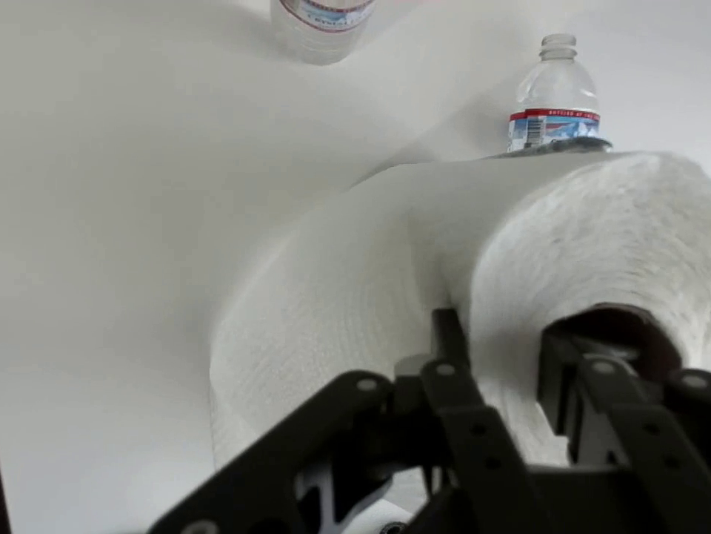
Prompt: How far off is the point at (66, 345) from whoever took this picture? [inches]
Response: 16.8 inches

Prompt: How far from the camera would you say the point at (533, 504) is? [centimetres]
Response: 7.2 centimetres

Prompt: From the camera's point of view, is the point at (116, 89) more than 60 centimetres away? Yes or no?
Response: no

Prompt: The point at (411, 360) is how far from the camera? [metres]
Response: 0.123 metres

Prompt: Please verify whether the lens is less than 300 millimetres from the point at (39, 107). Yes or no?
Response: no

